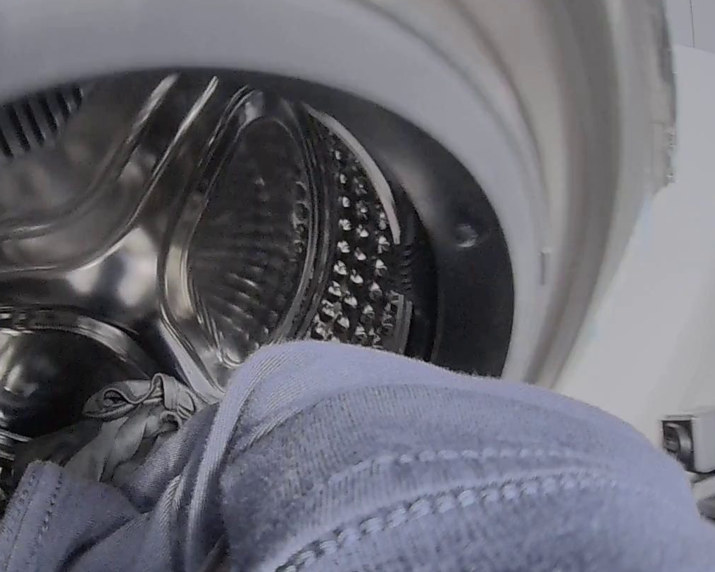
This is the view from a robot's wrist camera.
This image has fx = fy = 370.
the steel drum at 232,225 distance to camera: 379 mm
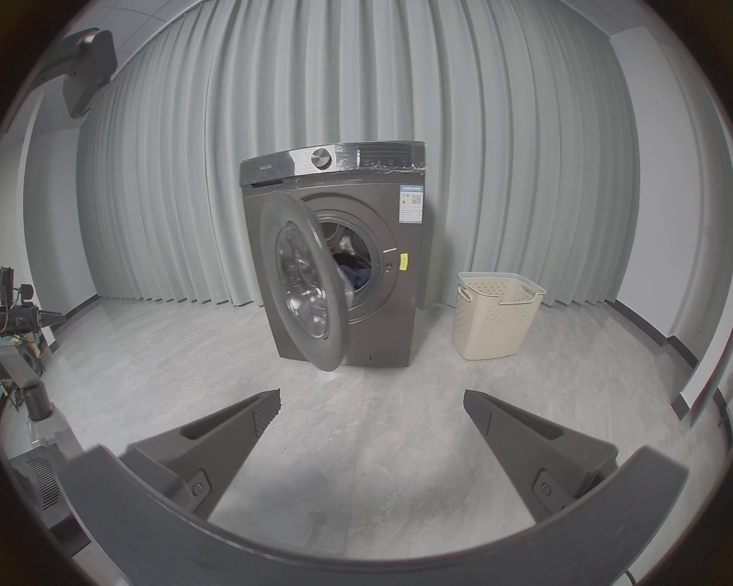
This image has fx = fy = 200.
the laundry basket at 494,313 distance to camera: 721 mm
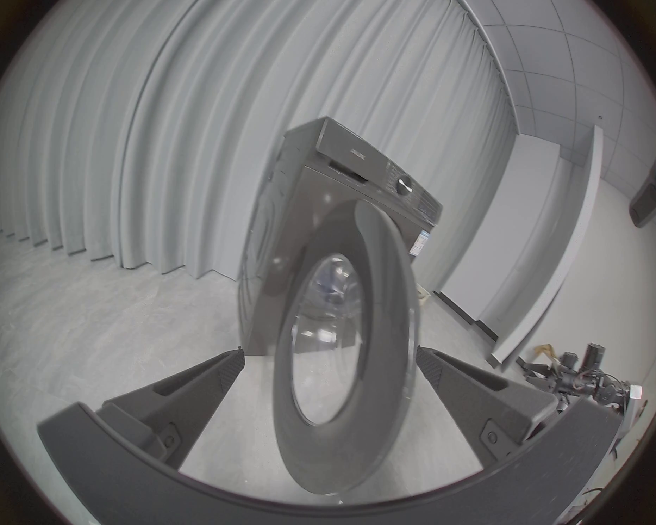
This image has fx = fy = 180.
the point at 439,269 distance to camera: 2108 mm
